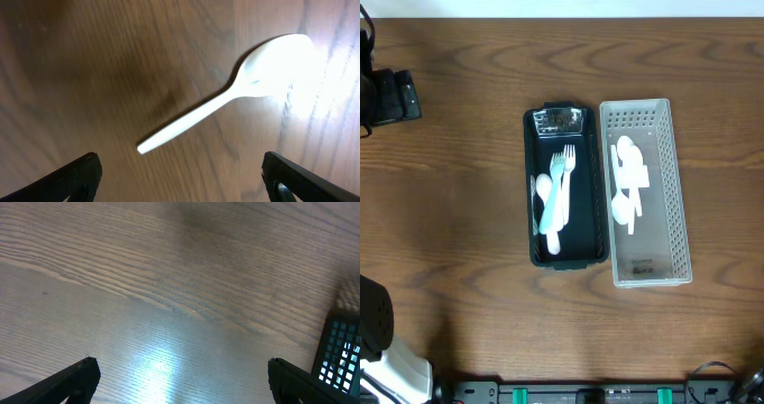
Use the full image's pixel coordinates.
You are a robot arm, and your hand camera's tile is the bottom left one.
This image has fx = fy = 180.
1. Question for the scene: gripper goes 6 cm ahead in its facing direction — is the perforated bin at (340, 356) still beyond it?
yes
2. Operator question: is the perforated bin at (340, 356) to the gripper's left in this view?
no
